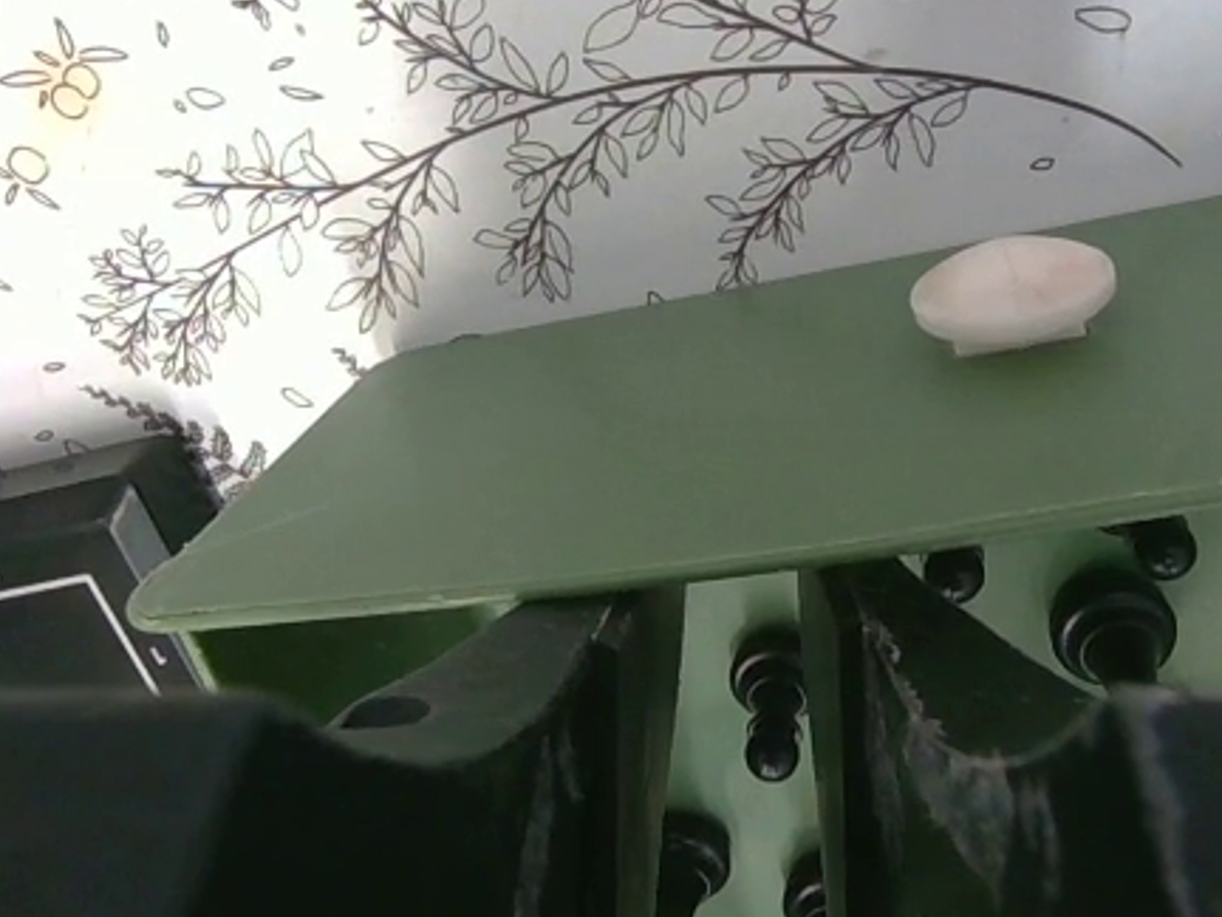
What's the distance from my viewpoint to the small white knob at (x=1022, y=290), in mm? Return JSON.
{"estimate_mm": 111}
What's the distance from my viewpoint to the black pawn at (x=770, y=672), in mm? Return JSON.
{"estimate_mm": 176}
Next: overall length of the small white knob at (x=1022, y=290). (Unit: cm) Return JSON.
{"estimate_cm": 2.1}
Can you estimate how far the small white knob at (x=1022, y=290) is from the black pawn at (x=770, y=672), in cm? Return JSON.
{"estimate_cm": 8.9}
